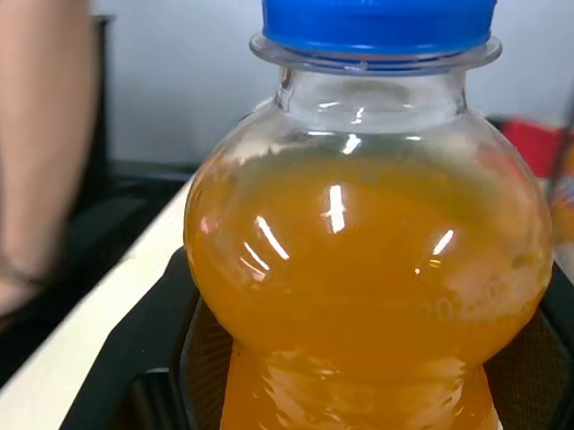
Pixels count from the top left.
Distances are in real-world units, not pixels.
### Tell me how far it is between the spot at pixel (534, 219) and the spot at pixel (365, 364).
About 3.4 centimeters

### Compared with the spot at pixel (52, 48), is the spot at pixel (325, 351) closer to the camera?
Yes

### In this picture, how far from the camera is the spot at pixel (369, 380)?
About 6.5 centimeters

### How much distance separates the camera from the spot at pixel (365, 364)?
About 6.2 centimeters

